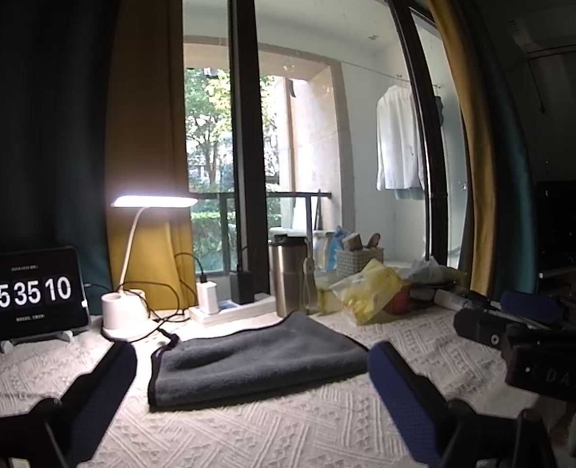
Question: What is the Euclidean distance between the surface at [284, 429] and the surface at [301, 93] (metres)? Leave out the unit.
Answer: 3.071

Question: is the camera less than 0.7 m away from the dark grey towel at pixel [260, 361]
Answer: Yes.

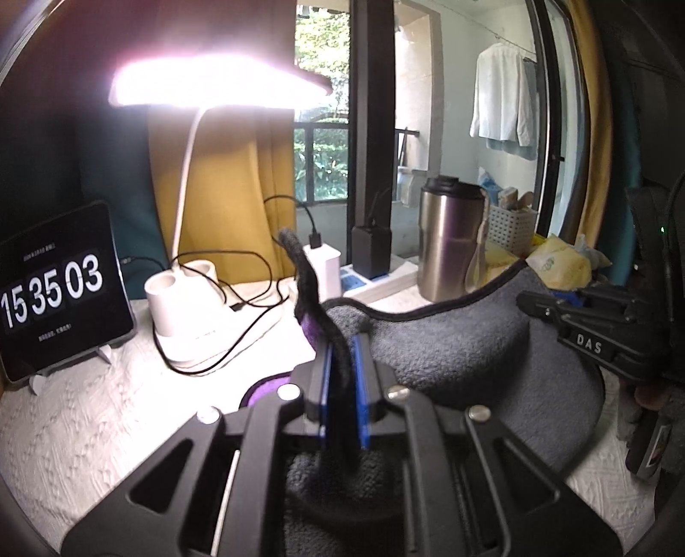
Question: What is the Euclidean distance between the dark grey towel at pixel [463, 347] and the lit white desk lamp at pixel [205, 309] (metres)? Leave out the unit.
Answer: 0.261

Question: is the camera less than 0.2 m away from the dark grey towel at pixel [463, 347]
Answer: Yes.

